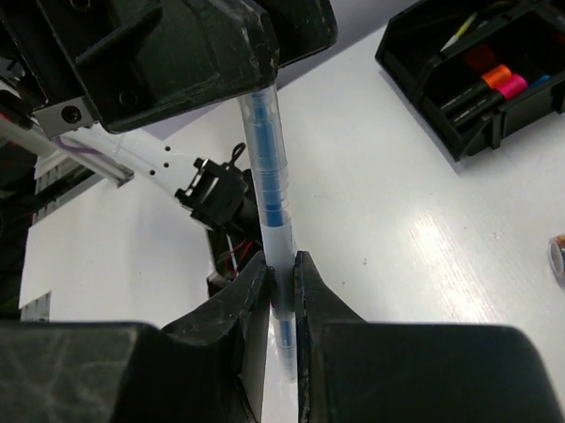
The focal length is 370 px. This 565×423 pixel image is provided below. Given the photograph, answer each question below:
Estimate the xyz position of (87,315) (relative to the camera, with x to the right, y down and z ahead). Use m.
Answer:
(-0.352, 0.188, 0.677)

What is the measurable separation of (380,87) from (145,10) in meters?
0.559

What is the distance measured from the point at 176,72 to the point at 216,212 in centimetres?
38.2

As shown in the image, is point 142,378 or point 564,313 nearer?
point 142,378

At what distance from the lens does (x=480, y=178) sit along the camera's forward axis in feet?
1.513

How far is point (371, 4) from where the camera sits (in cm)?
66.0

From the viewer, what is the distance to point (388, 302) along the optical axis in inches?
17.68

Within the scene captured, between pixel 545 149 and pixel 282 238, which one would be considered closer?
pixel 282 238

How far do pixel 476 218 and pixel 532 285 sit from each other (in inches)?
3.82

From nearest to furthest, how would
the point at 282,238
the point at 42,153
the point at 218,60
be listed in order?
the point at 218,60 → the point at 282,238 → the point at 42,153

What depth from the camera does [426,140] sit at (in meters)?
0.519

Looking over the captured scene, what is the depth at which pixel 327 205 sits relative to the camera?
1.800ft

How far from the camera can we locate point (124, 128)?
12.2cm

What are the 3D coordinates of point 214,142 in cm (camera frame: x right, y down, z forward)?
(-12.9, -13.2, 71.4)

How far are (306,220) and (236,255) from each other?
120mm

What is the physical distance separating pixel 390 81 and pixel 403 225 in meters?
0.257

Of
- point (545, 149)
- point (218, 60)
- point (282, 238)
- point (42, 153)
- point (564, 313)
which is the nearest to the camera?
point (218, 60)

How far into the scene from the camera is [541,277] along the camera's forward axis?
1.265 feet

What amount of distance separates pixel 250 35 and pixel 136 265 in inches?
26.21

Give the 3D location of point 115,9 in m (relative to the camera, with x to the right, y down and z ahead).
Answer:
(-0.050, -0.061, 0.112)

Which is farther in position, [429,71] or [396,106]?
[396,106]

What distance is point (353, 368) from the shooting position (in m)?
0.031

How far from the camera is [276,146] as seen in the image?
4.21 inches
